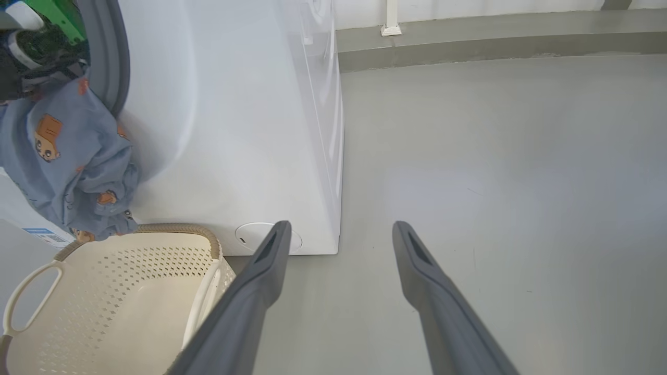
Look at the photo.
In the real scene, the blue fabric near (68, 157) and the white washing machine near (234, 130) are separated by 15.7cm, point to point.
The distance between the camera and the white washing machine near (234, 130) comes out to 24.0cm.
The basket near (177, 227) and the white post near (390, 21) are 85.6cm apart.
In this image, the depth of the blue fabric near (68, 157) is roughly 22.4cm.
From the spot at pixel (272, 208) to the spot at pixel (119, 99) it is 19.7cm.
The distance from the camera to the white post near (390, 21) exceeds that to the basket near (177, 227) by 44.8cm.
